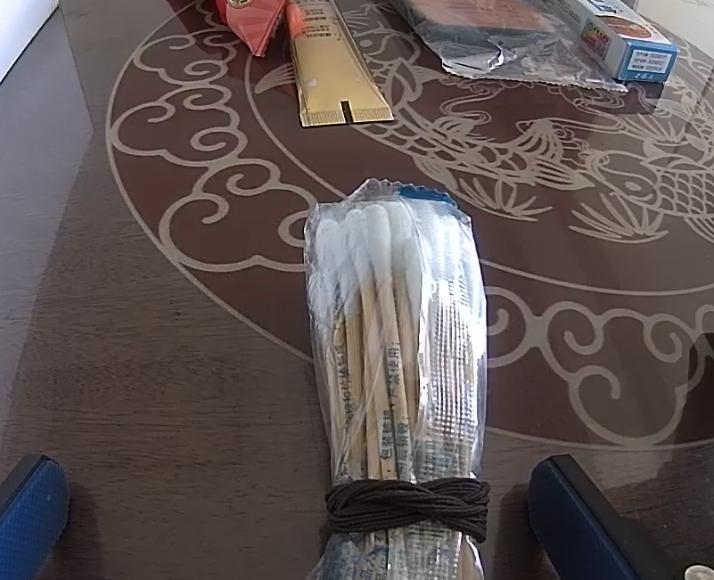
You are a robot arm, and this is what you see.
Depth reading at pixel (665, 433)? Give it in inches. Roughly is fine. 5 in, roughly.
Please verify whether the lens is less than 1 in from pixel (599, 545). no
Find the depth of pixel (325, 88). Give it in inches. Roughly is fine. The depth is 8 in.
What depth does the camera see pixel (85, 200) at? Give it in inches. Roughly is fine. Maybe 6 in.
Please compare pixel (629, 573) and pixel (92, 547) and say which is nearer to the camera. Should be pixel (629, 573).
